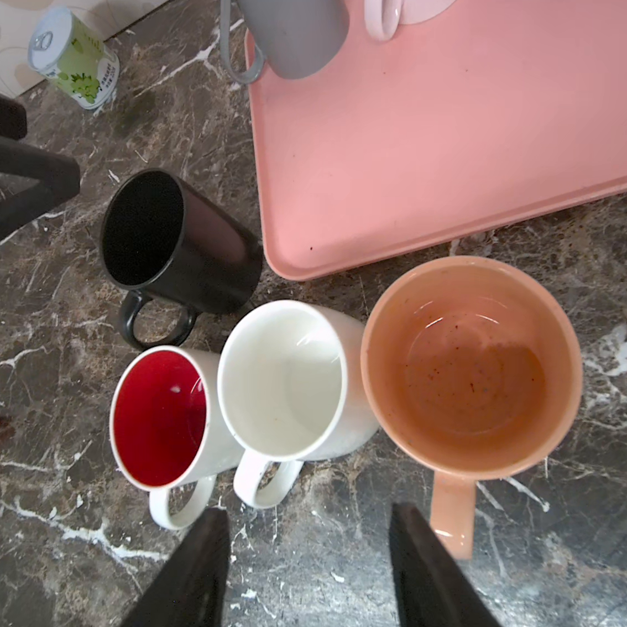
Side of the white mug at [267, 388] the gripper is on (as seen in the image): right
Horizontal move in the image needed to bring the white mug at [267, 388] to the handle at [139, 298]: left.
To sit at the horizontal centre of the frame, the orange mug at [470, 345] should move left.
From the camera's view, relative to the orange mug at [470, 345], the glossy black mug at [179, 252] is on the left.
